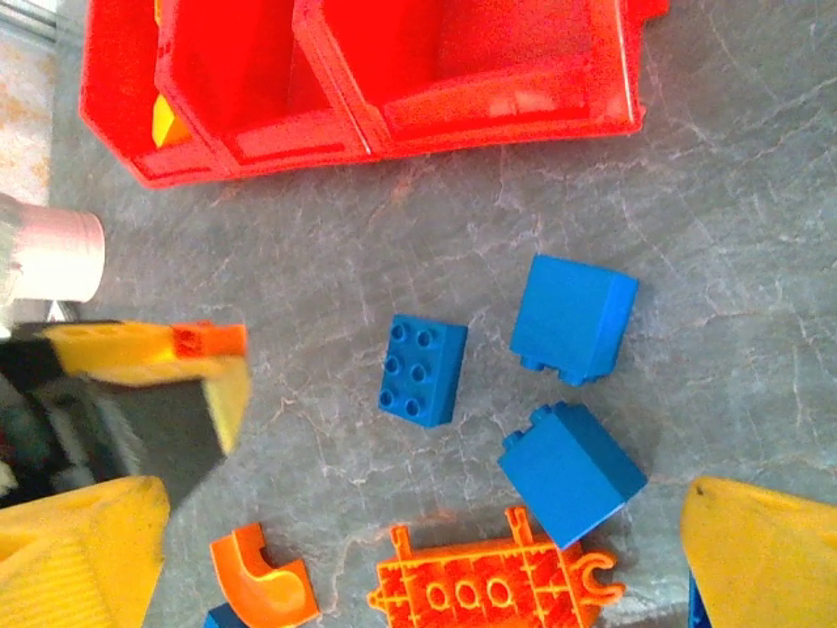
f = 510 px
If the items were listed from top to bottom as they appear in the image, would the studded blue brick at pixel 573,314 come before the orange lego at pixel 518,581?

Yes.

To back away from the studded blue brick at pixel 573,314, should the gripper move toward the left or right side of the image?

Left.

